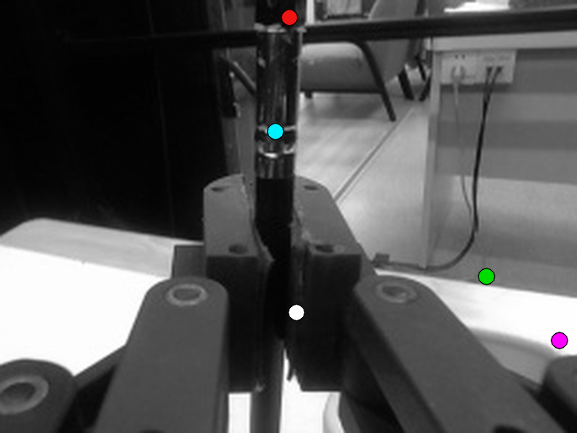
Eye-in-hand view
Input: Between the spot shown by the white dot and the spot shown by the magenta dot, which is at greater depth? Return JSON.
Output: {"result": "spot shown by the magenta dot"}
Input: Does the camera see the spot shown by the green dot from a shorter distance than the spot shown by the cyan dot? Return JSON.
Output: {"result": false}
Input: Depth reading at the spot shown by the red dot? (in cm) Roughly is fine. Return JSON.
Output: {"result_cm": 8}
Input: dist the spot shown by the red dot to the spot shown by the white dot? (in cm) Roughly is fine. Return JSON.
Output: {"result_cm": 5}
